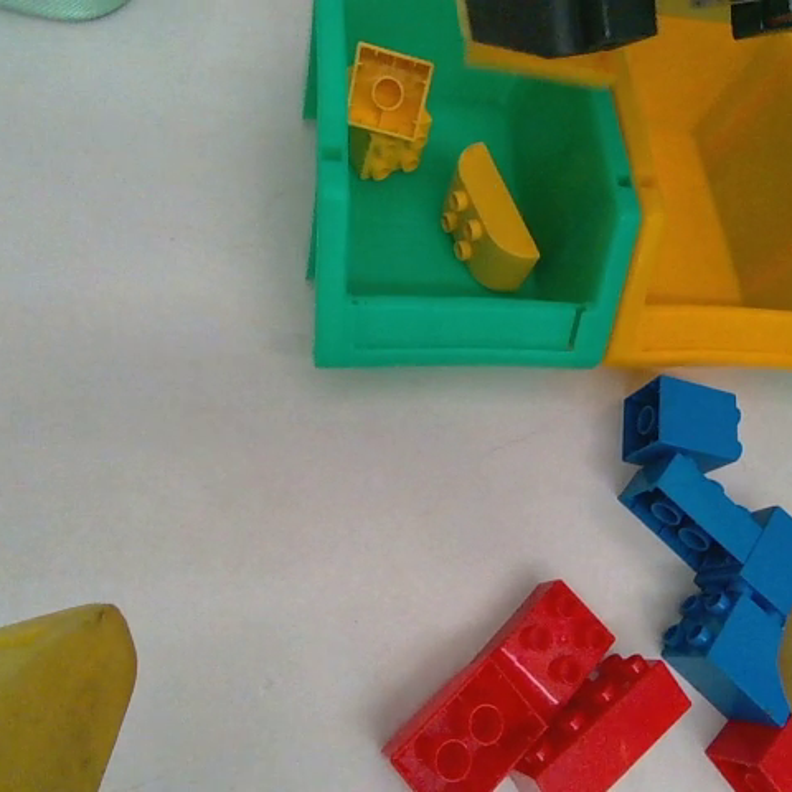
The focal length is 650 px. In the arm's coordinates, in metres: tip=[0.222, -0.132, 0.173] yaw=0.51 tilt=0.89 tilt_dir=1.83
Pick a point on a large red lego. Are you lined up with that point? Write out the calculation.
Large red lego: at (626, 708)
Going straight down, the gripper lands at: (326, 657)
Offset right in the picture ≈ 0.101 m
Offset up in the picture ≈ -0.018 m
Picture right, in the arm's axes = (cos(yaw), sin(yaw)) = (cos(0.51), sin(0.51)) = (0.873, 0.488)
Picture up, in the arm's axes = (-sin(yaw), cos(yaw)) = (-0.488, 0.873)
Move = offset right · picture right + offset up · picture up = 0.101 · (0.873, 0.488) + (-0.018) · (-0.488, 0.873) = (0.097, 0.034) m
New position = tip + move = (0.222, -0.132) + (0.097, 0.034) = (0.319, -0.098) m
Length of the move = √(0.097² + 0.034²) = 0.103 m
Lined up (within 0.02 m)? 0.103 ≥ 0.02, so no
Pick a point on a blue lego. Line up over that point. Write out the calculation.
Blue lego: at (677, 416)
Going straight down, the gripper lands at: (326, 657)
Offset right in the picture ≈ 0.137 m
Offset up in the picture ≈ 0.094 m
Picture right, in the arm's axes = (cos(yaw), sin(yaw)) = (cos(0.51), sin(0.51)) = (0.873, 0.488)
Picture up, in the arm's axes = (-sin(yaw), cos(yaw)) = (-0.488, 0.873)
Move = offset right · picture right + offset up · picture up = 0.137 · (0.873, 0.488) + 0.094 · (-0.488, 0.873) = (0.074, 0.149) m
New position = tip + move = (0.222, -0.132) + (0.074, 0.149) = (0.296, 0.017) m
Length of the move = √(0.074² + 0.149²) = 0.166 m
Lined up before moving (within 0.02 m)? 0.166 ≥ 0.02, so no
